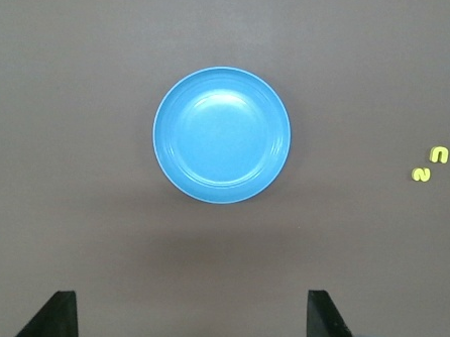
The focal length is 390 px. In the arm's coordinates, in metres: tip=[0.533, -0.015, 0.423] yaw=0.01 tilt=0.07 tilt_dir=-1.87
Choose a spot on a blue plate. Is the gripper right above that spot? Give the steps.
Blue plate: pixel (220, 131)
Going straight down, the gripper lands at: (217, 148)
Offset right in the picture ≈ 0.004 m
Offset up in the picture ≈ 0.025 m
Picture right, in the arm's axes = (cos(yaw), sin(yaw)) = (cos(0.01), sin(0.01)) = (1.000, 0.010)
Picture up, in the arm's axes = (-sin(yaw), cos(yaw)) = (-0.010, 1.000)
Move = offset right * picture right + offset up * picture up = 0.004 * (1.000, 0.010) + 0.025 * (-0.010, 1.000) = (0.004, 0.025) m
Target = tip + move = (0.533, -0.015) + (0.004, 0.025) = (0.537, 0.010) m
Length of the move = sqrt(0.004^2 + 0.025^2) = 0.025 m
Lined up (within 0.02 m)? 0.025 >= 0.02, so no
